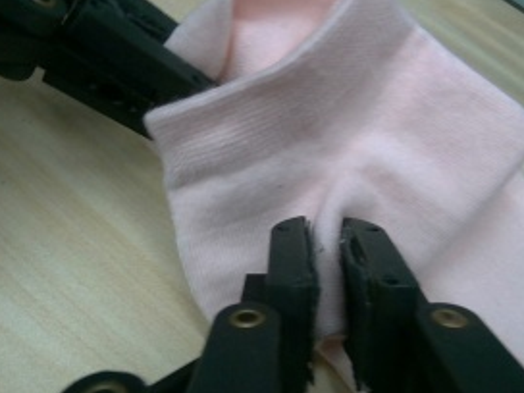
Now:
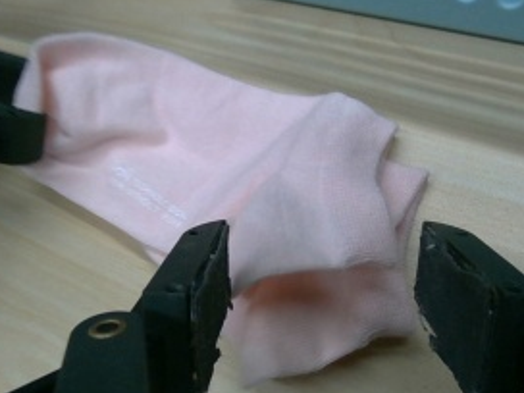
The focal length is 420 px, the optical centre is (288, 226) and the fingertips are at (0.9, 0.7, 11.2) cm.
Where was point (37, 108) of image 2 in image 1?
[214, 72]
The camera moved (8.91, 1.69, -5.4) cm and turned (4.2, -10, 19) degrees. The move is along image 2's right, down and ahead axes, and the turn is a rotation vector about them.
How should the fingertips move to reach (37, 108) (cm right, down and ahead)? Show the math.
Same point in image 1: (214, 72)
Lens distortion: small
Without the rotation = (214, 72) rotated by (-4.2, 10, -19) degrees = (249, 128)
Shift in x = 249 - 37 = 212 px
Pixels from centre = 249 - 288 = -39 px
Depth = (focal length × move right - pixels from centre × move ahead) / shift = (420 × 8.91 - (-39) × (-5.4)) / 212 = (3742.2 - 210.6) / 212 = 3531.6 / 212 = 16.7 cm
Right of the camera = (x - centre x) × depth / focal length = (37 - 288) × 16.7 / 420 = -10.0 cm
Down from the camera = (y - centre y) × depth / focal length = (108 - 226) × 16.7 / 420 = -4.7 cm
Offset = (right, down, depth) - fingertips = (-10.0, -4.7, 16.7) - (0.9, 0.7, 11.2) = (-10.9, -5.4, 5.5) cm
Between the fingers? no
